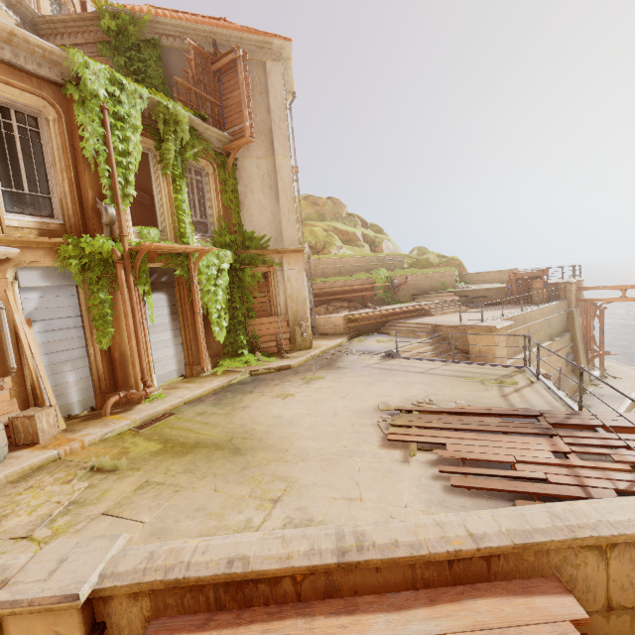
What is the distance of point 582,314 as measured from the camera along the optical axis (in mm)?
20688

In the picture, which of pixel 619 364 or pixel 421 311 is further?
pixel 619 364

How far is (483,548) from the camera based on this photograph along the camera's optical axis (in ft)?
7.14

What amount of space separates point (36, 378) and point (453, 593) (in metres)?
9.11

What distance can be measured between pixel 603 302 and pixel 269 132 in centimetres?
2203

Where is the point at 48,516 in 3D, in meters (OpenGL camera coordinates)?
(-3.96, -2.92, -4.67)

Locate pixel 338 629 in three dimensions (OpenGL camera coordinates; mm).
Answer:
(130, -1907, -1940)

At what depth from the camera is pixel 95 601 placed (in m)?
2.20

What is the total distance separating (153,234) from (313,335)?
9.88 m

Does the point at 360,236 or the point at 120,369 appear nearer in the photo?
the point at 120,369

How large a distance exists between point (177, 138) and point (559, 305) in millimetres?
22099

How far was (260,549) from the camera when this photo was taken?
7.52 feet

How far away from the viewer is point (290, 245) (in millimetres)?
14055

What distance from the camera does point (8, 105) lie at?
7480 millimetres

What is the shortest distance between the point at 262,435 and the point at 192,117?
1071cm

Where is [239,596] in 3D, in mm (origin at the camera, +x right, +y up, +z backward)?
(-545, -1954, -2221)

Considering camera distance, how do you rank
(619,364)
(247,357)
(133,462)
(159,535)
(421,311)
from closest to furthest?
(159,535) < (133,462) < (247,357) < (421,311) < (619,364)

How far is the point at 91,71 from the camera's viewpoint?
26.3 ft

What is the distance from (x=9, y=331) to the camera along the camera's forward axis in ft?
22.9

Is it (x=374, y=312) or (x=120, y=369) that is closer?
(x=120, y=369)

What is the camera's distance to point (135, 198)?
15812 millimetres

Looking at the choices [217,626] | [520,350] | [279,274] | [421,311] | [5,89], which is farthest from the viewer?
[421,311]

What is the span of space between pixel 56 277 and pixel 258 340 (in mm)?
7181
